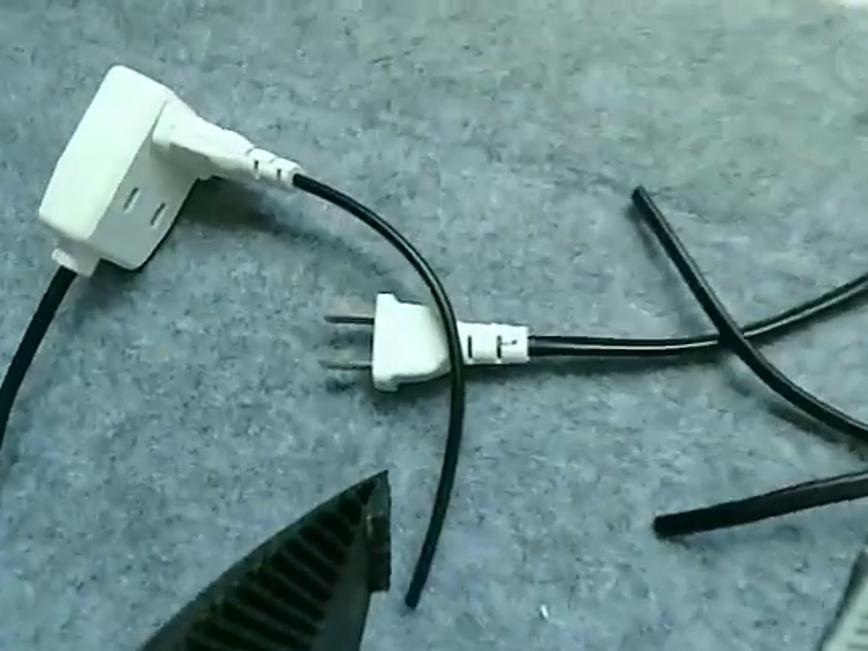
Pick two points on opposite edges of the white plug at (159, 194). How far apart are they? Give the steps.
Actual span ≈ 4.7 cm
Edge pixels: (118, 265), (203, 121)
Span in pixels = √((203 - 118)² + (265 - 121)²) = 167 px
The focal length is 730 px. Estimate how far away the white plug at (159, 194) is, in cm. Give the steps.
Distance = focal length × actual span / span in pixels = 730 × 4.7 / 167 = 20.5 cm
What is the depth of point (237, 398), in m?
0.205
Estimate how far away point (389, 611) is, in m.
0.185
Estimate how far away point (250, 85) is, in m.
0.224
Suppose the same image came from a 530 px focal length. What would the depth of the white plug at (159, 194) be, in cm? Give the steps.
Distance = focal length × actual span / span in pixels = 530 × 4.7 / 167 = 14.9 cm
